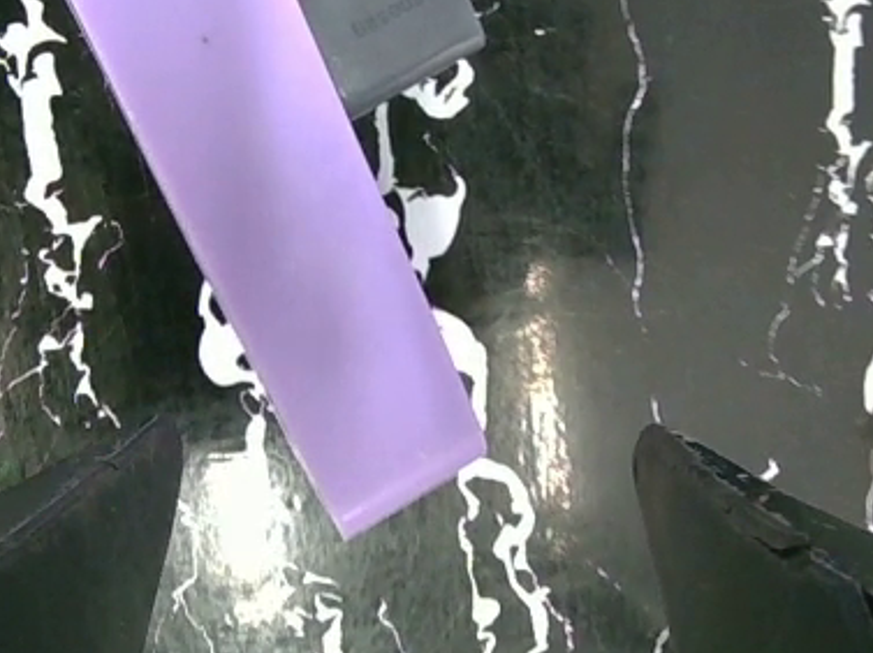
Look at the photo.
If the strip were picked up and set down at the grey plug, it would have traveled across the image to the right.
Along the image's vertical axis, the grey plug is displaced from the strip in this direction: up.
